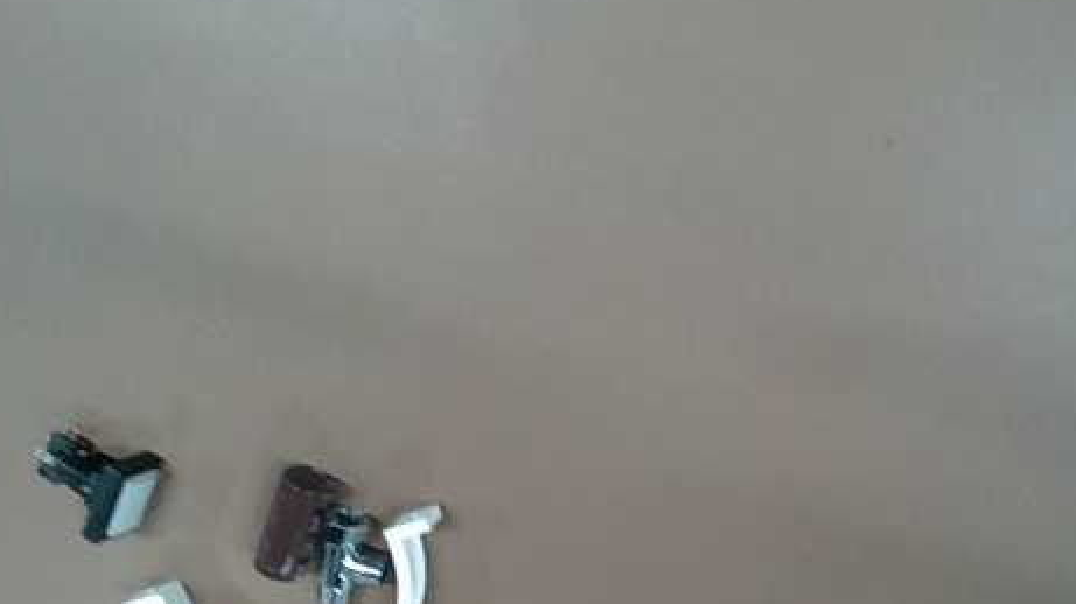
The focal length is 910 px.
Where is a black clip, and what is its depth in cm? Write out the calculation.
Pixel: (106, 488)
Endpoints: (40, 475), (150, 505)
Span in the image = √((150 - 40)² + (505 - 475)²) = 114 px
Actual span ≈ 6.2 cm
Distance from the camera = focal length · actual span / span in the image = 910 · 6.2 / 114 = 49.5 cm
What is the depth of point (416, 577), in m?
0.512
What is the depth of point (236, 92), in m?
0.460
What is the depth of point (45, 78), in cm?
46.6
